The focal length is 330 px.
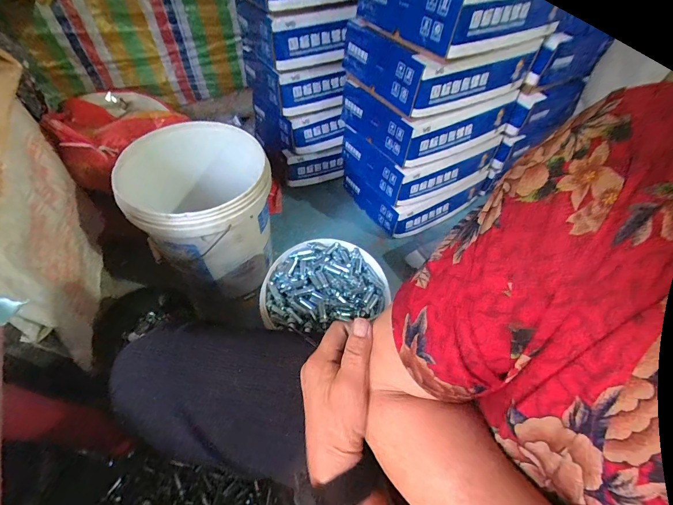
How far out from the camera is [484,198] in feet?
3.690

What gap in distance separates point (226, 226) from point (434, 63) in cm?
51.3

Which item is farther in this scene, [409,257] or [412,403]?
[409,257]

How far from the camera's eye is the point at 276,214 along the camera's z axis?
3.573 feet

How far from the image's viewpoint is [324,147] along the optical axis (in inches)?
41.98

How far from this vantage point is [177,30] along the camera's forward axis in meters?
0.971

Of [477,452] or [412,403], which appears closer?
[477,452]

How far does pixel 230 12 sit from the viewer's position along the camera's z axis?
100.3 centimetres

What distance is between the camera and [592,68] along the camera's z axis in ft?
2.576

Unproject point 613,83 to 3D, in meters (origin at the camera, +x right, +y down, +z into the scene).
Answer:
(0.691, -0.421, 0.811)

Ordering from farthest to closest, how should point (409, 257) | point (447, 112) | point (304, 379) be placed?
1. point (409, 257)
2. point (447, 112)
3. point (304, 379)

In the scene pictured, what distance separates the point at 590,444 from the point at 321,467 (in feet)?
0.550

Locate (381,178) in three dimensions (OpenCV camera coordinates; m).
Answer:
(0.129, -0.214, 0.938)

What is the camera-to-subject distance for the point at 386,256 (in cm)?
105.4

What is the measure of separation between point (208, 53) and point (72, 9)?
0.346 m

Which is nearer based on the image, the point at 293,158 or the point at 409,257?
the point at 409,257

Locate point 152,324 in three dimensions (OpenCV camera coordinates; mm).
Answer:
(-435, 171, 768)

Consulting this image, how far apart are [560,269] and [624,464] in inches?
3.60

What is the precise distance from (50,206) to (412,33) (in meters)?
0.746

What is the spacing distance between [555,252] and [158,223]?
24.83 inches

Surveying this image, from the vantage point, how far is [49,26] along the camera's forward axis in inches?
32.76

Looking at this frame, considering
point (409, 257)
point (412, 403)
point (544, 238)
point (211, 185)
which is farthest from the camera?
point (409, 257)

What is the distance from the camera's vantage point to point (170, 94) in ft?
3.521
